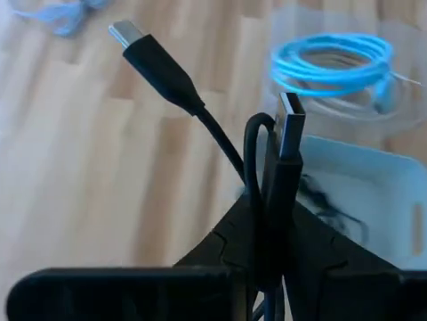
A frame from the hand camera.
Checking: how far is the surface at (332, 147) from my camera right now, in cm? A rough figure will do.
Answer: 31
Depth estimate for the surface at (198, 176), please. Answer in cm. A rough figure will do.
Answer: 37
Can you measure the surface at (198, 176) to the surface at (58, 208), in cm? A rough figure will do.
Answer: 17
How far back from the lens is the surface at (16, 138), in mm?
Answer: 391
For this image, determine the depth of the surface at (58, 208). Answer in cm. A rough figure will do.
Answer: 36
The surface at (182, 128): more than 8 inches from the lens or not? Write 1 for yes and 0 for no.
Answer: 1
